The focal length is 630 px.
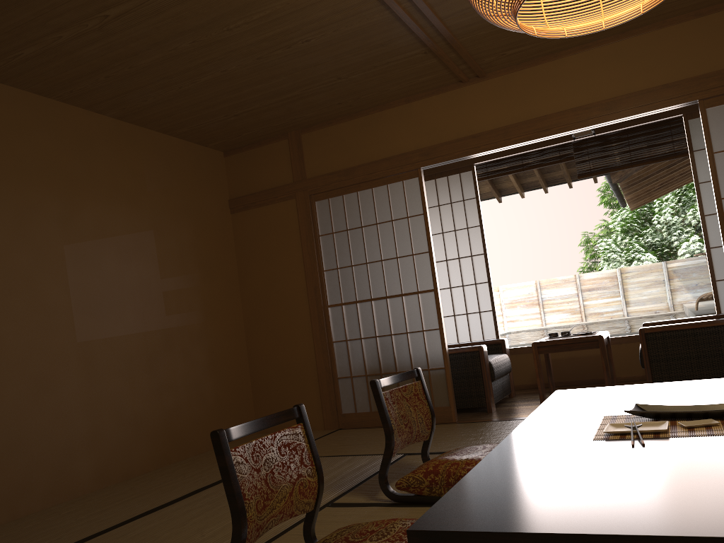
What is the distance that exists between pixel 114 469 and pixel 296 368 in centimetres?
167

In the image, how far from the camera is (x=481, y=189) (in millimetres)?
7804

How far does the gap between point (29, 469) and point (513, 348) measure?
14.0ft

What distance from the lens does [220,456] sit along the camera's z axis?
5.88 feet

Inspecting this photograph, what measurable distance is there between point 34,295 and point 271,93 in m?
2.04

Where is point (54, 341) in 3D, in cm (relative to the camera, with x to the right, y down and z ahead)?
(-186, 35, 379)

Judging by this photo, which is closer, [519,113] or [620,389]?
[620,389]

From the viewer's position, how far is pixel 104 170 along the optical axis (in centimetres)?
434

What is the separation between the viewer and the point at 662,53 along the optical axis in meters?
4.07

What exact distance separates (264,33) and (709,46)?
2770mm

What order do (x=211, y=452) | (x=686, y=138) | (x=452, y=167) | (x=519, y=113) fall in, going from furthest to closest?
(x=452, y=167), (x=686, y=138), (x=211, y=452), (x=519, y=113)

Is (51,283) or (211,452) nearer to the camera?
(51,283)

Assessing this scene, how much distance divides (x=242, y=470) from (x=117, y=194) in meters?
3.14

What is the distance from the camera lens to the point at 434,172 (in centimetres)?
649

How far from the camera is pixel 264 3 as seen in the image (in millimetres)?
3227

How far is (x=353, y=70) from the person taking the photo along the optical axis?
4200 millimetres

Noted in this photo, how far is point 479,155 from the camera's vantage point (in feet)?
15.2

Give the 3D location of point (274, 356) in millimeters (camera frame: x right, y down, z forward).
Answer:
(-745, 620, 5351)

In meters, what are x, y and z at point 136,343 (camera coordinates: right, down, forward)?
(-1.57, 0.42, 4.36)

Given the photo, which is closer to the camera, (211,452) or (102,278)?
(102,278)

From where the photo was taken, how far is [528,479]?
5.11ft

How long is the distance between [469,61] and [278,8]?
4.98 feet

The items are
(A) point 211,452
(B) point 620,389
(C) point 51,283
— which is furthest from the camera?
(A) point 211,452
